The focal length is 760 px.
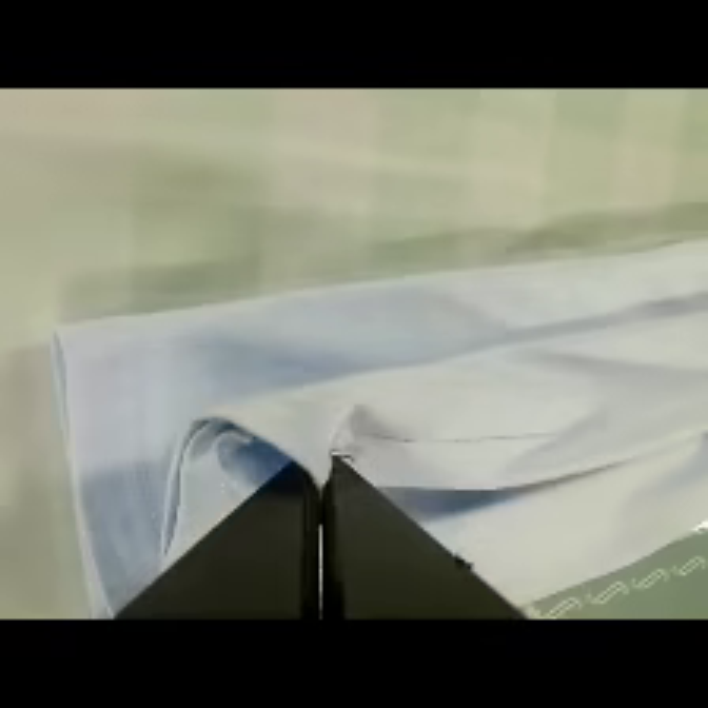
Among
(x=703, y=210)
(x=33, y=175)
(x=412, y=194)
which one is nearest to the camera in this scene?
(x=33, y=175)

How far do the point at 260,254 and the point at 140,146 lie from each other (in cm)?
4.6

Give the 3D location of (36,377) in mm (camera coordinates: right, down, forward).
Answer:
(-77, 3, 199)

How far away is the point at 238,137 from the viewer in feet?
0.717

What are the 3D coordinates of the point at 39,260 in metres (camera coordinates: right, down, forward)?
(-0.075, -0.027, 0.195)

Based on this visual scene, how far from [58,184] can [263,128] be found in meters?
0.062

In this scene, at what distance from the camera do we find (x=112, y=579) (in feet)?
0.712

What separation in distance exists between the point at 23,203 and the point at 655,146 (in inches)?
9.93

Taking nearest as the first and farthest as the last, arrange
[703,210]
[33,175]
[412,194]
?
1. [33,175]
2. [412,194]
3. [703,210]

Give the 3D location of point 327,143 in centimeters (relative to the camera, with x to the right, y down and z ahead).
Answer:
(-0.1, -6.9, 23.4)

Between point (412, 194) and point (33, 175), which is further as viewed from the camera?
point (412, 194)

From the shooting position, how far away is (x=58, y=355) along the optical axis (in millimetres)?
203

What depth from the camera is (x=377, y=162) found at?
0.245 m

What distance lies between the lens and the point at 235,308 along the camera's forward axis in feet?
0.736

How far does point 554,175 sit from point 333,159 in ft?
0.326

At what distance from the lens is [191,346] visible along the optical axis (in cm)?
21.8

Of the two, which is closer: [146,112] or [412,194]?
[146,112]

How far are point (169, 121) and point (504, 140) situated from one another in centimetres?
12.5

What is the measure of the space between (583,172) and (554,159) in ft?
0.056

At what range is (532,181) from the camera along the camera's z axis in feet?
0.927

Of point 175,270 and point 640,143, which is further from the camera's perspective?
point 640,143

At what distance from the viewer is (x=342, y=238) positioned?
243 mm

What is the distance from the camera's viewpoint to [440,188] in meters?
0.260
